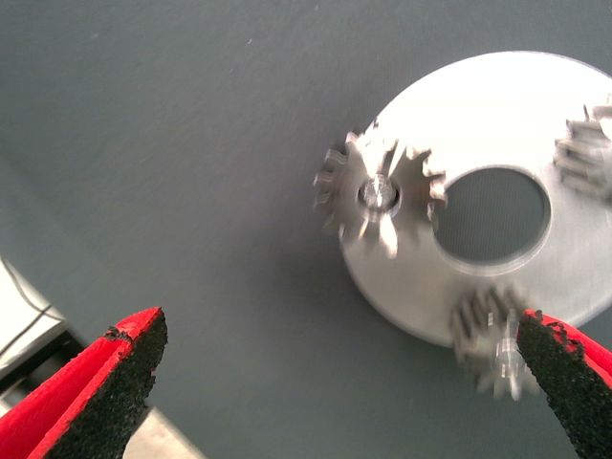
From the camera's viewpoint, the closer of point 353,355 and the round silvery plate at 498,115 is the round silvery plate at 498,115.
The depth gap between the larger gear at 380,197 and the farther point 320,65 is 25 mm.
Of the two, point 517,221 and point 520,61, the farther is point 517,221.
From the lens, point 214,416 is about 246 mm away.
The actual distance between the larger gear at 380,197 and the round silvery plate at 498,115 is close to 59 mm.
